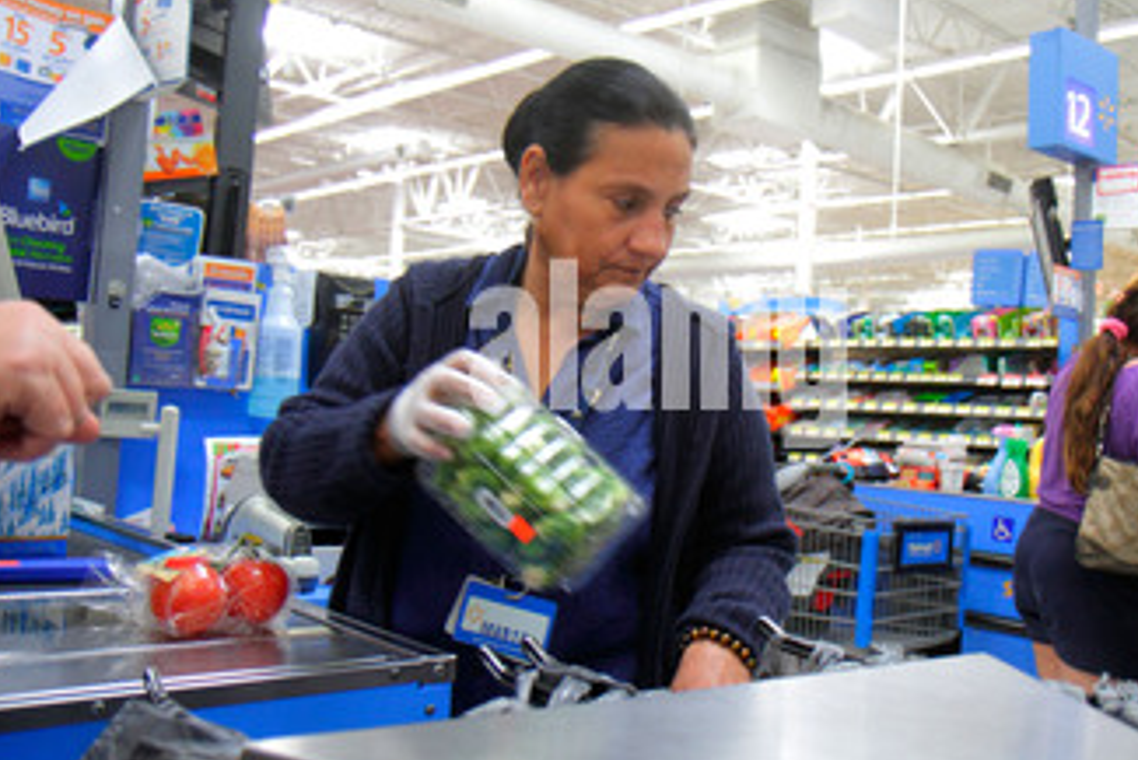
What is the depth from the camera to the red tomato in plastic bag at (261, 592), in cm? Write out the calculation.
Opposite edges: (256, 556), (256, 627)
Actual span across the view ~ 10.0 cm
Apparent span = 627 - 556 = 71 px
Focal length ~ 1080 px
Distance from the camera = focal length * actual span / apparent span = 1080 * 10.0 / 71 = 152.1 cm
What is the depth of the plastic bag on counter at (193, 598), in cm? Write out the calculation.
Opposite edges: (130, 596), (291, 578)
Actual span across the view ~ 22.5 cm
Apparent span = sqrt((291 - 130)**2 + (596 - 578)**2) = 162 px
Distance from the camera = focal length * actual span / apparent span = 1080 * 22.5 / 162 = 150.0 cm
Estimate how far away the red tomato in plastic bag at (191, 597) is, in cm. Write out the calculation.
Opposite edges: (187, 555), (186, 638)
Actual span across the view ~ 11.3 cm
Apparent span = sqrt((187 - 186)**2 + (638 - 555)**2) = 83 px
Distance from the camera = focal length * actual span / apparent span = 1080 * 11.3 / 83 = 147.0 cm
